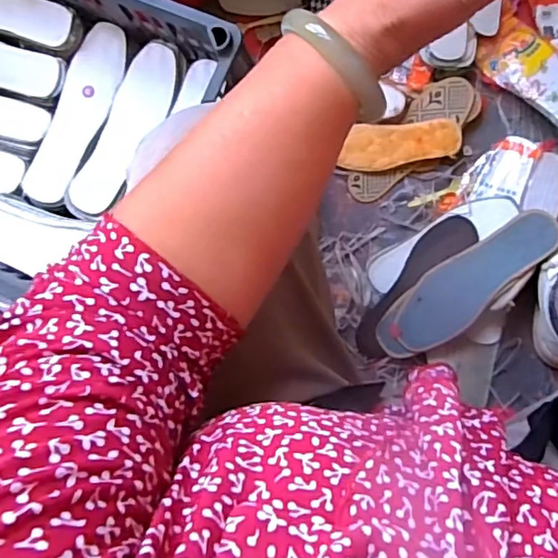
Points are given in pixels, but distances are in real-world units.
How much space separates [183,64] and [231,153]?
1.476ft

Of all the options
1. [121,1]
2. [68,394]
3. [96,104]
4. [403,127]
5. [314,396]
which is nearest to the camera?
[68,394]

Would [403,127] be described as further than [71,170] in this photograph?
Yes

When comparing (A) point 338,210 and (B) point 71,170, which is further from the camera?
(A) point 338,210

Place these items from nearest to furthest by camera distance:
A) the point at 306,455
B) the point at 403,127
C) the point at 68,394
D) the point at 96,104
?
the point at 68,394, the point at 306,455, the point at 96,104, the point at 403,127

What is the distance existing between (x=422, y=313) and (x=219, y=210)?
0.559 meters

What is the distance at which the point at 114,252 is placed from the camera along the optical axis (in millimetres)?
284

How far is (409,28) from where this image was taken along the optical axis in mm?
256

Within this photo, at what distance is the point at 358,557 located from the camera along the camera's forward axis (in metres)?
0.215

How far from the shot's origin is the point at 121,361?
0.266 metres

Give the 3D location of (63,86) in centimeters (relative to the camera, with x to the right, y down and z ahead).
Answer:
(-27.1, -24.5, 69.0)

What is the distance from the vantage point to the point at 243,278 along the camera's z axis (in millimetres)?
302

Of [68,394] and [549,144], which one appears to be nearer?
[68,394]

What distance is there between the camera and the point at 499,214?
0.758m

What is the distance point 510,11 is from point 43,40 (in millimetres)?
648

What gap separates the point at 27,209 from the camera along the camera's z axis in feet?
2.190

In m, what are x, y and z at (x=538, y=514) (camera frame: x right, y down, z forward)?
(0.115, 0.101, 0.263)

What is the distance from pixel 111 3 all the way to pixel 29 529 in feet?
1.894

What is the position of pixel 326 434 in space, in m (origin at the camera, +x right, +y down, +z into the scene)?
(0.024, 0.072, 0.286)

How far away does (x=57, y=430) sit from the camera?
0.230m

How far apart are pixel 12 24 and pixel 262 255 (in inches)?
23.55

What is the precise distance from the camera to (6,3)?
67.8 centimetres

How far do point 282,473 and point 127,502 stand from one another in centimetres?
6.6
